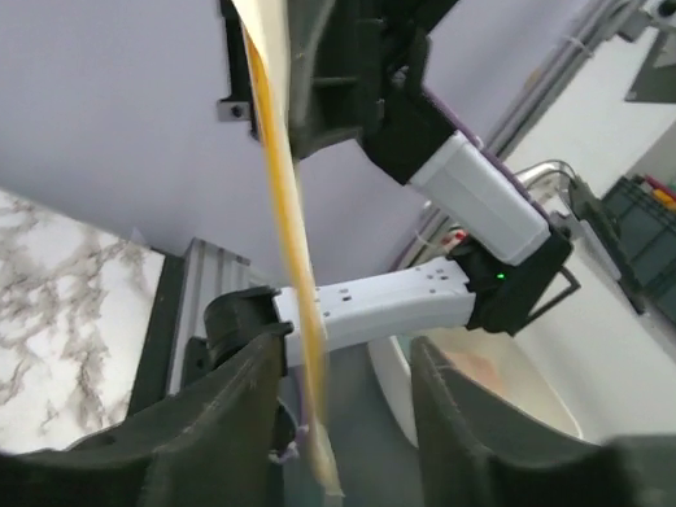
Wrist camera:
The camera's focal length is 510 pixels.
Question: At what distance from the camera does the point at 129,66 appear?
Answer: Roughly 62.4 centimeters.

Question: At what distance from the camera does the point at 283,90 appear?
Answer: Roughly 17.2 centimeters.

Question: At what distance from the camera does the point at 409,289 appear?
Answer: Roughly 49.0 centimeters.

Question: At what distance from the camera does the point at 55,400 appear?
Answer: Roughly 45.0 centimeters.

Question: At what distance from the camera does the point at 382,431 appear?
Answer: Roughly 65.7 centimeters.

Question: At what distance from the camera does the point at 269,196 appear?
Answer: Roughly 76.9 centimeters.

